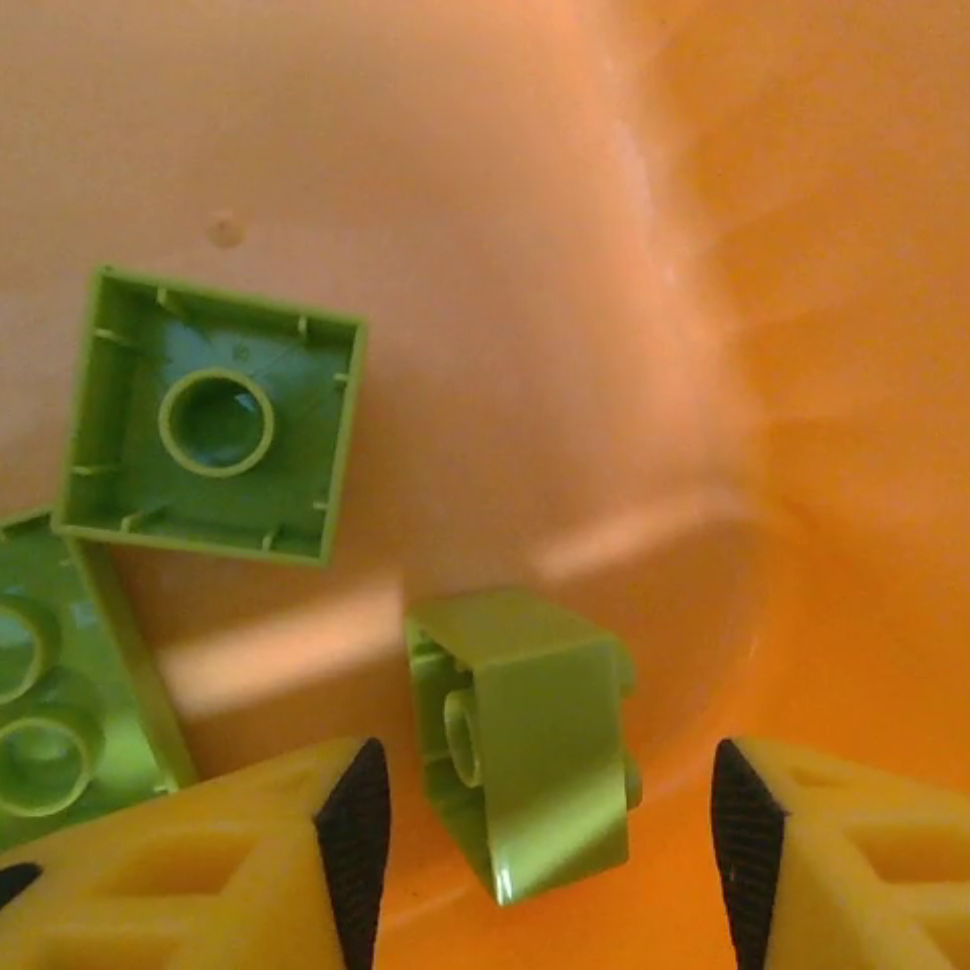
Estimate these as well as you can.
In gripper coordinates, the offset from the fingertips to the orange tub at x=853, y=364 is 4.2 centimeters right, 4.0 centimeters up and 3.5 centimeters forward.
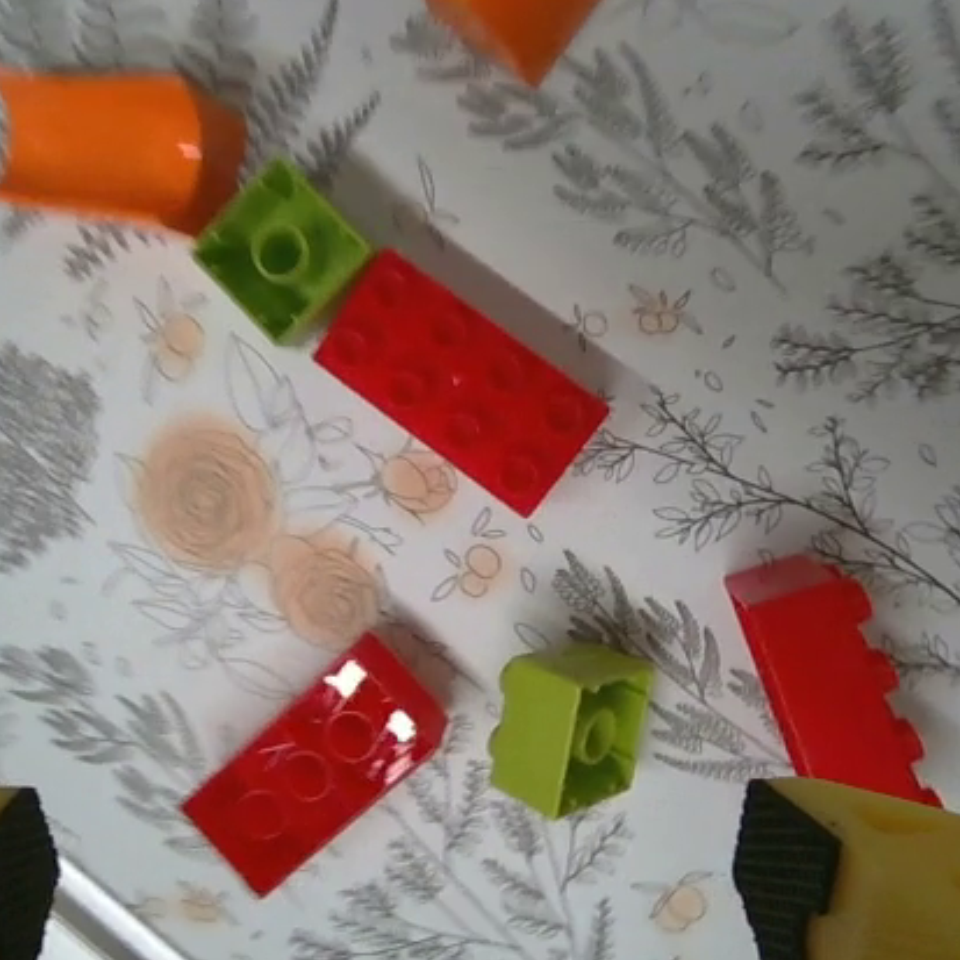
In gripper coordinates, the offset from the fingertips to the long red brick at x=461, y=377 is 1.7 centimeters right, 0.6 centimeters up and 12.7 centimeters forward.
